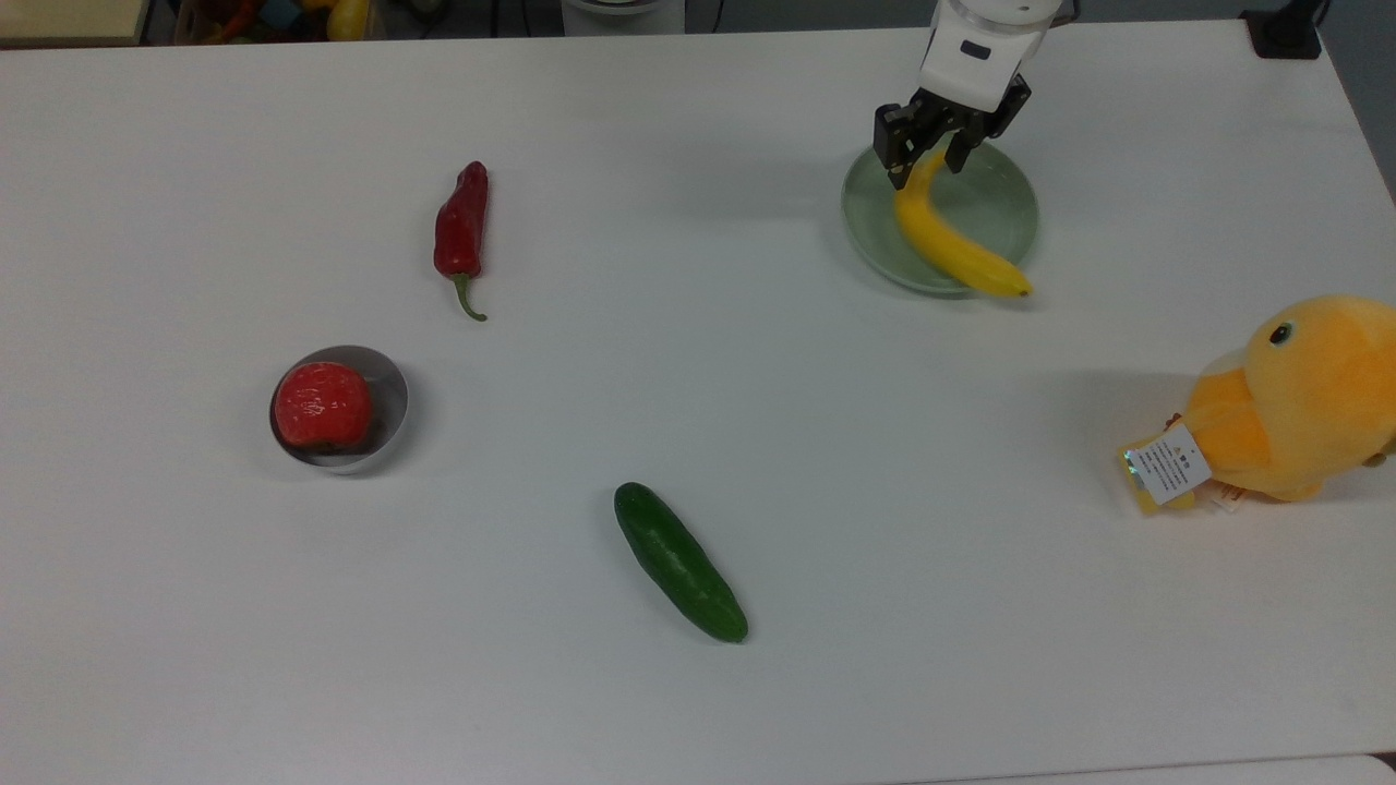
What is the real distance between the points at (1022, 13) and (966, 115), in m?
0.146
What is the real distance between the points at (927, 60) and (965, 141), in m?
0.197
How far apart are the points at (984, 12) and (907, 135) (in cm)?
16.6
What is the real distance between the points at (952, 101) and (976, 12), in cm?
9.4
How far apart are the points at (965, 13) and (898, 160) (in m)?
0.179
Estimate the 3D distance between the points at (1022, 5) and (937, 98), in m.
0.117
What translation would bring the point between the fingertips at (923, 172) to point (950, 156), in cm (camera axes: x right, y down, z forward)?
2.6, -1.5, -0.1
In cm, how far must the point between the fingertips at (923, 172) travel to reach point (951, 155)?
3.1
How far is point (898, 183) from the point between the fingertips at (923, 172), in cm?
3.8
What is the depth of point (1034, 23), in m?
0.716
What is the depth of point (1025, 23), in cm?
71.3
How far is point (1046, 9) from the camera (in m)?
0.708
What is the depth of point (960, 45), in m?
0.719
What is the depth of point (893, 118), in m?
0.825
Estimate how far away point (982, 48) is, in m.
0.717
